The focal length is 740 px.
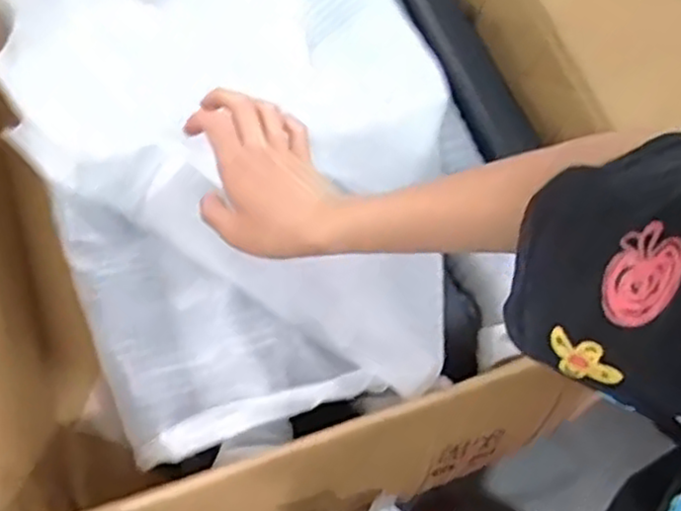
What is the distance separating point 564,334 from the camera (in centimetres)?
28.9

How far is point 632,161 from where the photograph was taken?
0.33 m

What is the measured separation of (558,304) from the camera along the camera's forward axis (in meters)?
0.29

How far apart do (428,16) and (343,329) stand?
1.106 ft

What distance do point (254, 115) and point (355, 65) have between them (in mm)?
158

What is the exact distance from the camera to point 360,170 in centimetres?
61.0

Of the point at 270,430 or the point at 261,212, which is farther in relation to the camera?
the point at 270,430

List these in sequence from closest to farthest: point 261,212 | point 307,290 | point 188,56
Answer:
1. point 261,212
2. point 307,290
3. point 188,56

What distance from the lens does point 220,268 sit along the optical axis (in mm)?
629

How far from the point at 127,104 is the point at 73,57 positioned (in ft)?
0.20

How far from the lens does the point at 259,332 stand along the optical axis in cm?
62.2

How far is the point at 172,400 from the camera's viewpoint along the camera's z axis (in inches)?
24.02

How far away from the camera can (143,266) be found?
24.87 inches

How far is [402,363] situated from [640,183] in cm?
34.4

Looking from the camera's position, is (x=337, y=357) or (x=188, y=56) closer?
(x=337, y=357)

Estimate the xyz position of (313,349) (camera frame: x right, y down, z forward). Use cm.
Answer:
(-2.2, 7.6, 60.7)

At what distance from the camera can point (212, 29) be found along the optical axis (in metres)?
0.69

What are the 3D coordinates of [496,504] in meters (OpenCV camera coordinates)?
(0.208, 0.332, 1.005)

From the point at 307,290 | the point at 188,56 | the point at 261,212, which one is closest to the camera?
the point at 261,212

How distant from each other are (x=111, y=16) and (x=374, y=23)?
0.788 feet

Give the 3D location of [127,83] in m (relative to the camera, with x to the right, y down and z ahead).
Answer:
(-0.193, -0.155, 0.661)

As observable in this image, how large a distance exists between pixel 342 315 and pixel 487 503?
529 millimetres
